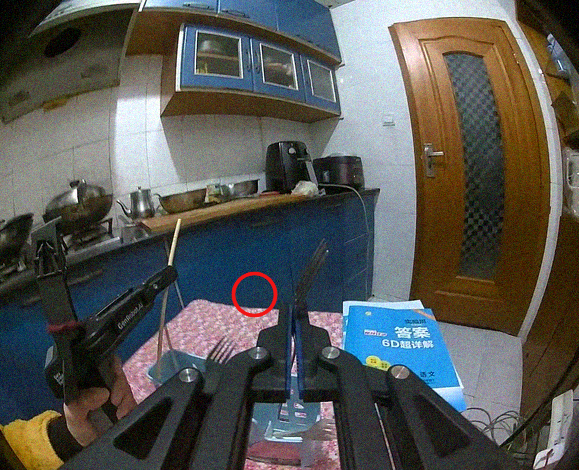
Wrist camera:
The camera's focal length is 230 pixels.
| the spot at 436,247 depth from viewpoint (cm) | 106.9 |
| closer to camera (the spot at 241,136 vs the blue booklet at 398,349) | blue booklet at 398,349 |
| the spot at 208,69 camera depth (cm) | 74.8 |
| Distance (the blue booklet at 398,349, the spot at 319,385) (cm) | 34.3 |
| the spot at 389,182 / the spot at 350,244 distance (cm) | 49.0 |
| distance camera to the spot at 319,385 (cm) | 6.3 |
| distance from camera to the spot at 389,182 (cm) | 130.4 |
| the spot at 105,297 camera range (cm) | 45.2 |
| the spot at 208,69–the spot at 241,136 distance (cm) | 52.4 |
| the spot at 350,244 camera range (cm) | 124.1 |
